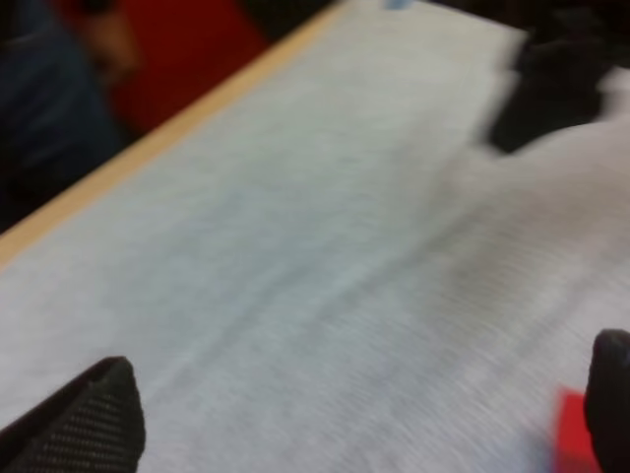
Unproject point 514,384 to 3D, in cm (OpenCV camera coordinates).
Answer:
(14.2, 10.5, 45.9)

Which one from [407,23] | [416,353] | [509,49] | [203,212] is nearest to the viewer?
[416,353]

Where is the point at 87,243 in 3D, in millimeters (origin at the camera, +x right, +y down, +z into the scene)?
(-259, -4, 650)

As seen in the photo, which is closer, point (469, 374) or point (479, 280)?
point (469, 374)

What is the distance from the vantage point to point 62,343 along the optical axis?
56.8 centimetres

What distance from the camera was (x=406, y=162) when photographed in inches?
25.25

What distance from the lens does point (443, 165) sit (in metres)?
0.628

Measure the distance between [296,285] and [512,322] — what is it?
19.4cm

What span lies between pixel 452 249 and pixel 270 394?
0.210 m

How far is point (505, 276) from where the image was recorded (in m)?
0.524

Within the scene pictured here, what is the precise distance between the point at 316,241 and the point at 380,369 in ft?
0.512

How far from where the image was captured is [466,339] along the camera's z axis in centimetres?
49.1

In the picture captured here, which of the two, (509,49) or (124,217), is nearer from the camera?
(124,217)

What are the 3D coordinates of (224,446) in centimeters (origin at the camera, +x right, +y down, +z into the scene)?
(-8.0, 15.5, 47.0)

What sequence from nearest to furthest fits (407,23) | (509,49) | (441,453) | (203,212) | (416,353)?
(441,453)
(416,353)
(203,212)
(509,49)
(407,23)

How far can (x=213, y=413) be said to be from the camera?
1.609 ft

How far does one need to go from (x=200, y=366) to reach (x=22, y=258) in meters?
0.274

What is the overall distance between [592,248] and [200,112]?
0.496m

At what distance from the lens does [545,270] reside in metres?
0.520

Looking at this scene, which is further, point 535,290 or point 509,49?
point 509,49

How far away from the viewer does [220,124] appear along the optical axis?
0.746m

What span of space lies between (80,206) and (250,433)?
1.207ft

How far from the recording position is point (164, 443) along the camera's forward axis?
1.578 feet
